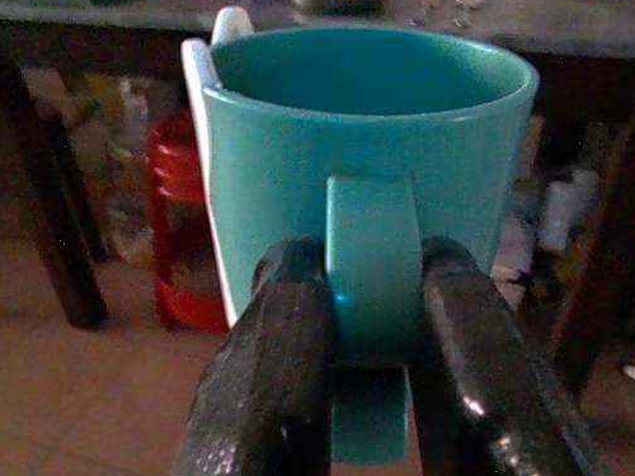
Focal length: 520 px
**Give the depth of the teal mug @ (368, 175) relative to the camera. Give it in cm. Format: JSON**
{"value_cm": 9.3}

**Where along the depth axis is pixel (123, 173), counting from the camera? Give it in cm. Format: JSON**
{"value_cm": 129.7}

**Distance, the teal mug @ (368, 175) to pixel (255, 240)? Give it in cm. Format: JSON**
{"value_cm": 3.2}

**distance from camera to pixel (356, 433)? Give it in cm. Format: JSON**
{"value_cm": 9.0}

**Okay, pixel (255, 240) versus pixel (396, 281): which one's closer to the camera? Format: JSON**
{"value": "pixel (396, 281)"}

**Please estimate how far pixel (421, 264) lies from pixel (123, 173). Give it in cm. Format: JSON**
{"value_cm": 132.3}

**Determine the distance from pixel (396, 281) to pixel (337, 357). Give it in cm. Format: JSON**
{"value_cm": 1.5}

